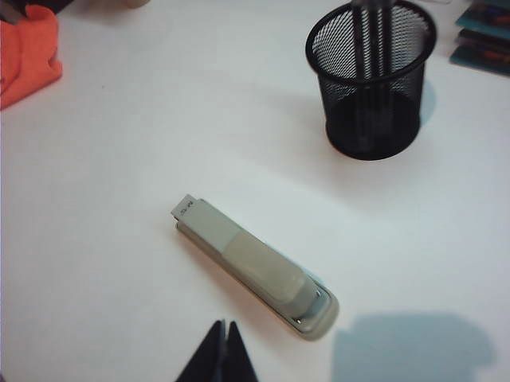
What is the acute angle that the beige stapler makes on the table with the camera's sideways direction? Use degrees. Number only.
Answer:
41
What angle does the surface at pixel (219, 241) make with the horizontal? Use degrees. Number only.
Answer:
13
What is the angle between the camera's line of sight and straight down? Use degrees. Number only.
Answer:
35
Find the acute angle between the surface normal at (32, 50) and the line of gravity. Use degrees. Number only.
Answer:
8
